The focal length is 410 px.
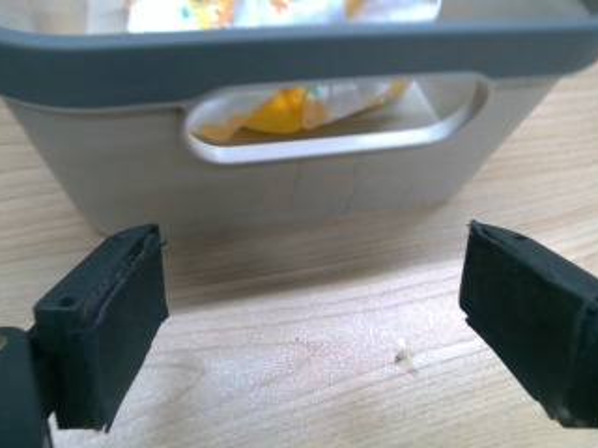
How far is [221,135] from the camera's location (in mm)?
141

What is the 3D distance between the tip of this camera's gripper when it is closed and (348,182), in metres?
0.042

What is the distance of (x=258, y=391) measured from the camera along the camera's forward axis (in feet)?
0.433

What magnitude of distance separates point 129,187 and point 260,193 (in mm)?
43

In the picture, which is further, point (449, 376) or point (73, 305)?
point (449, 376)

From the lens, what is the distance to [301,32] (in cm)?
8.9

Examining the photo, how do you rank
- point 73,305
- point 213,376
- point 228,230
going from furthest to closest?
1. point 228,230
2. point 213,376
3. point 73,305

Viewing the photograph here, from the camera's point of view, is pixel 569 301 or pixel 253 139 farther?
pixel 253 139

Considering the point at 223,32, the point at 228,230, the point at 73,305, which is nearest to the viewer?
the point at 73,305

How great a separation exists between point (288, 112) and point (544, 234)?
0.410 ft

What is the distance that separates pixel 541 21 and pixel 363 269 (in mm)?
97

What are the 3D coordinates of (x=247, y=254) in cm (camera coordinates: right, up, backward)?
(-2.1, -1.2, -15.8)

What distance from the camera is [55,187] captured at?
162 mm

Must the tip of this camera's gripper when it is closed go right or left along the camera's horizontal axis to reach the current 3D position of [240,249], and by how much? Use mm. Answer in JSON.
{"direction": "left", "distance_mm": 26}

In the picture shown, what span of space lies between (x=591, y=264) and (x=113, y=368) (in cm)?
19.2

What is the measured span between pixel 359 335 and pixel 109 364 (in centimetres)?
9.8

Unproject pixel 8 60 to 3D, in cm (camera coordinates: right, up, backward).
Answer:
(-6.0, 3.4, -7.8)

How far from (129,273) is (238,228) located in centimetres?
8.6

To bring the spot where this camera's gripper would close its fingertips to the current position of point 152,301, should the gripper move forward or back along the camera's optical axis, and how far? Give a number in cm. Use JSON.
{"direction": "back", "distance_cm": 2.6}

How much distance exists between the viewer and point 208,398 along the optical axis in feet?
0.422

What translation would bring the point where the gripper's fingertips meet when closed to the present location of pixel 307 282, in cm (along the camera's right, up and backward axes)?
(0.1, -1.6, -4.3)

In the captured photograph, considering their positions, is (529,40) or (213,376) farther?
(213,376)

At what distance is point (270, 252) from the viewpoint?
160 mm

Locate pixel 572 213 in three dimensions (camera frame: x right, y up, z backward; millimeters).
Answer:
(126, 5, -195)

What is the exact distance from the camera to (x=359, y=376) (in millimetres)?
140

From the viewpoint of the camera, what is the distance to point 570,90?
0.252 meters

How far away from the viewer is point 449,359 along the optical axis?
0.148 metres
